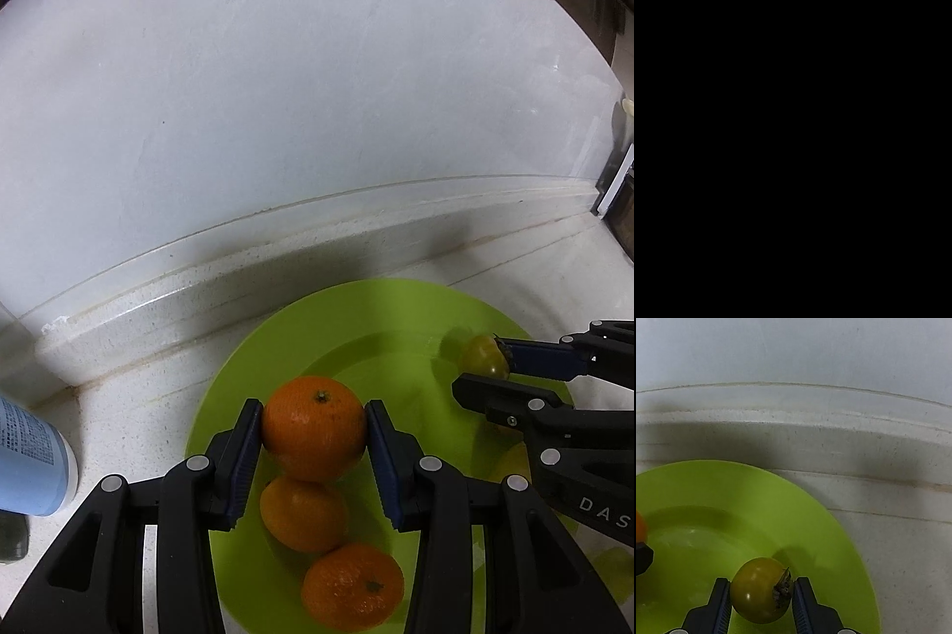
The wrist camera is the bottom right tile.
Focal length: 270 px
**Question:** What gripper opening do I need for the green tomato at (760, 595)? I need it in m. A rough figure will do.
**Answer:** approx. 0.03 m

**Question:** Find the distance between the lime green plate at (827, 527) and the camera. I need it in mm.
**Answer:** approx. 142 mm

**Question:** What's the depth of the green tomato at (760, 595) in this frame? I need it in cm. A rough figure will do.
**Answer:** approx. 11 cm

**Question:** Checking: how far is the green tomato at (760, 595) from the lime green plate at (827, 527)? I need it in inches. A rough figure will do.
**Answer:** approx. 2 in

